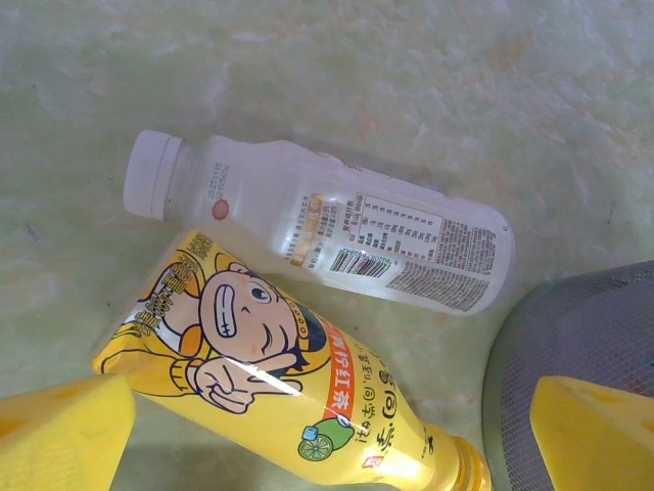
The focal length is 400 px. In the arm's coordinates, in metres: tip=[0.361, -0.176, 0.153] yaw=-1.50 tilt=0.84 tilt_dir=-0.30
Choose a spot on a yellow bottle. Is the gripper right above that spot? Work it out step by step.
Yellow bottle: at (275, 384)
Spot straight below the gripper: (268, 362)
Error right in the picture: about 0.003 m
Error up in the picture: about -0.008 m
Picture right, in the arm's axes = (cos(yaw), sin(yaw)) = (cos(-1.50), sin(-1.50)) = (0.071, -0.997)
Picture up, in the arm's axes = (-sin(yaw), cos(yaw)) = (0.997, 0.071)
Move = error right * picture right + error up * picture up = 0.003 * (0.071, -0.997) + (-0.008) * (0.997, 0.071) = (-0.008, -0.004) m
Target = tip + move = (0.361, -0.176) + (-0.008, -0.004) = (0.353, -0.180) m
Length of the move = sqrt((-0.008)^2 + (-0.004)^2) = 0.009 m
Lined up (within 0.02 m)? 0.009 < 0.02, so yes
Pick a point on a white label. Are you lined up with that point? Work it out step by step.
White label: at (347, 237)
Spot straight below the gripper: (268, 362)
Error right in the picture: about 0.037 m
Error up in the picture: about 0.056 m
Picture right, in the arm's axes = (cos(yaw), sin(yaw)) = (cos(-1.50), sin(-1.50)) = (0.071, -0.997)
Picture up, in the arm's axes = (-sin(yaw), cos(yaw)) = (0.997, 0.071)
Move = error right * picture right + error up * picture up = 0.037 * (0.071, -0.997) + 0.056 * (0.997, 0.071) = (0.058, -0.033) m
Target = tip + move = (0.361, -0.176) + (0.058, -0.033) = (0.419, -0.209) m
Length of the move = sqrt(0.058^2 + (-0.033)^2) = 0.067 m
Lined up (within 0.02 m)? 0.067 >= 0.02, so no
